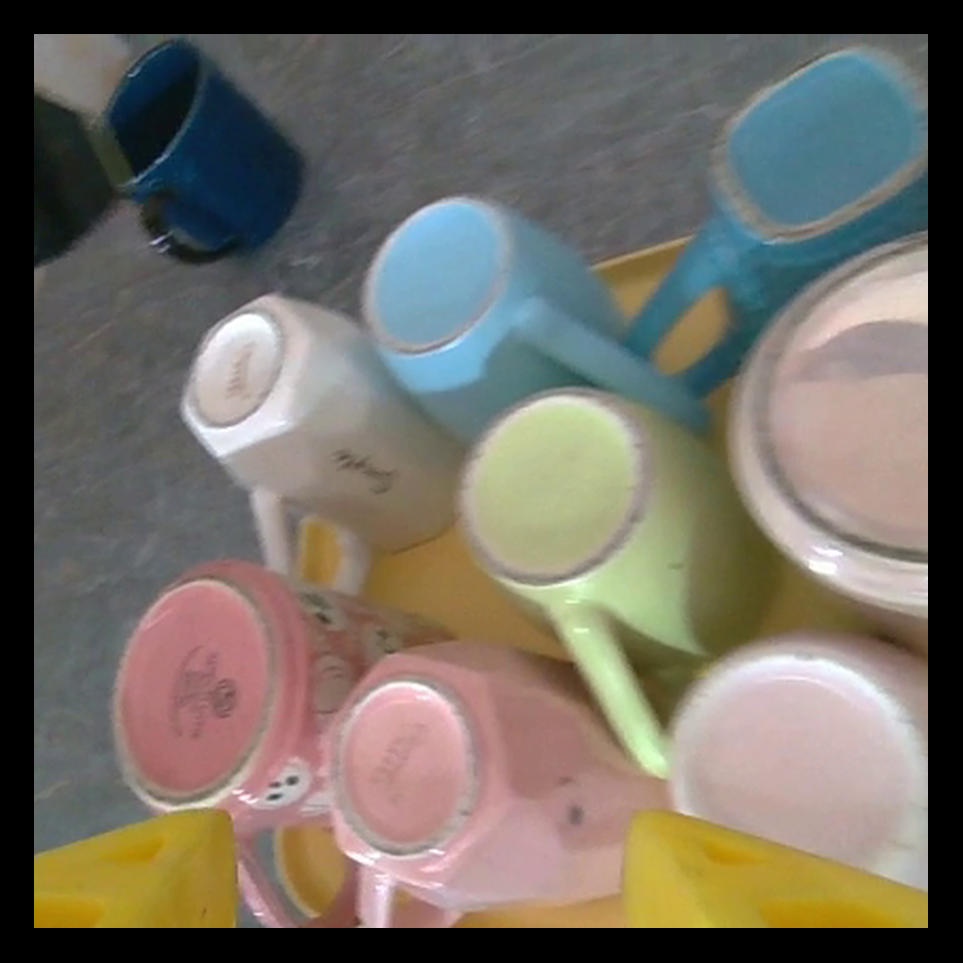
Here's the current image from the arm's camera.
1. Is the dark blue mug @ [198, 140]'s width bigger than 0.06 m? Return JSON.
{"estimate": true}
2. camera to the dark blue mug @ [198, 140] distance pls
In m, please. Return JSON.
{"estimate_m": 0.430}
